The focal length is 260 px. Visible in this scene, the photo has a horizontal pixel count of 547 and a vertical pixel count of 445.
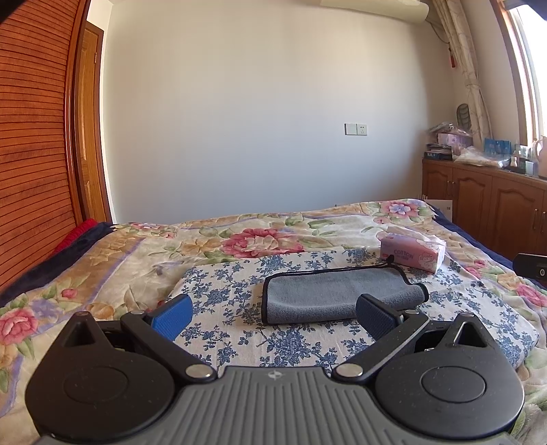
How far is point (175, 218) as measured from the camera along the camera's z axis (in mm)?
1834

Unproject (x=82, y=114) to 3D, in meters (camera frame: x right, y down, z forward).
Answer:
(-1.397, -0.885, 1.271)

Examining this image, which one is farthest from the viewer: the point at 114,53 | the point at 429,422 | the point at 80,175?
the point at 114,53

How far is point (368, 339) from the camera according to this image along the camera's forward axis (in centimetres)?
34.6

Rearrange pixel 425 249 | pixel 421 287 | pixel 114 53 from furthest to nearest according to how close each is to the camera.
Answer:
pixel 114 53
pixel 425 249
pixel 421 287

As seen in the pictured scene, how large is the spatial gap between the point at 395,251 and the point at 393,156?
4.842 feet

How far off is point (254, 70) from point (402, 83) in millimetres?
1147

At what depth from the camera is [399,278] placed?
493 mm

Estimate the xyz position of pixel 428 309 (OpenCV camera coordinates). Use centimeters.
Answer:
(27.4, 13.0, 38.7)

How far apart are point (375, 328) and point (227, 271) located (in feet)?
1.727

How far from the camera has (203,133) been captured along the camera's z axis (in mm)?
1645

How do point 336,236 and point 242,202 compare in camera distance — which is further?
point 242,202

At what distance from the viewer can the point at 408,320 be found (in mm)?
88

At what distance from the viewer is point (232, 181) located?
5.813ft

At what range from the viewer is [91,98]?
132.8cm

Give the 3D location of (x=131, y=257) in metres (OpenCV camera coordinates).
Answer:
(-0.451, 0.063, 0.701)

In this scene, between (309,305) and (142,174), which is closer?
(309,305)

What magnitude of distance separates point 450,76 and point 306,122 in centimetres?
145.2

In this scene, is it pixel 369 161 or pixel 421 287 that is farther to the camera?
pixel 369 161

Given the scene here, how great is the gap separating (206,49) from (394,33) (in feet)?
4.917

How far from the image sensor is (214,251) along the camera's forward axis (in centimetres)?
79.2

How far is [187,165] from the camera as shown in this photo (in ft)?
5.624

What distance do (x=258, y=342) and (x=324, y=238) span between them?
0.544 meters
